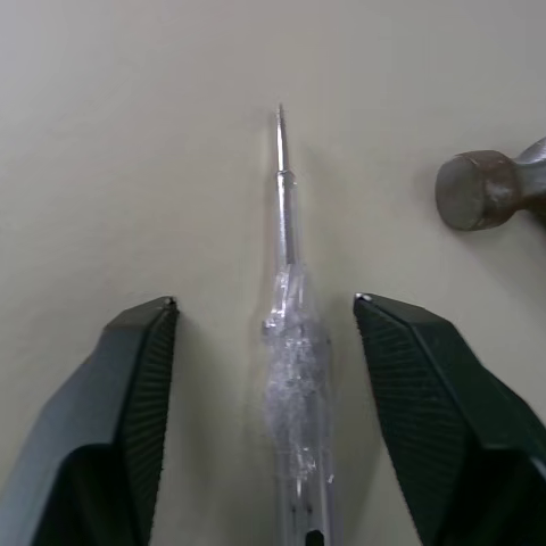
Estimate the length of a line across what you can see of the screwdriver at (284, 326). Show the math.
Actual size ≈ 1.3 cm
Edges: (262, 327), (321, 325)
Apparent size = sqrt((321 - 262)^2 + (327 - 325)^2) = 59 px
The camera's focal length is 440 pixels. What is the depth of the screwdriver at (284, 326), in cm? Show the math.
Depth = focal length * actual size / apparent size = 440 * 1.3 / 59 = 9.7 cm
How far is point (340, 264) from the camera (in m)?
0.109
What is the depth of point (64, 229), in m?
0.107
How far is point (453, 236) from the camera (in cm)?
11.8
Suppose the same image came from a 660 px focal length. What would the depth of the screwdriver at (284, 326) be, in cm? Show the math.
Depth = focal length * actual size / apparent size = 660 * 1.3 / 59 = 14.5 cm
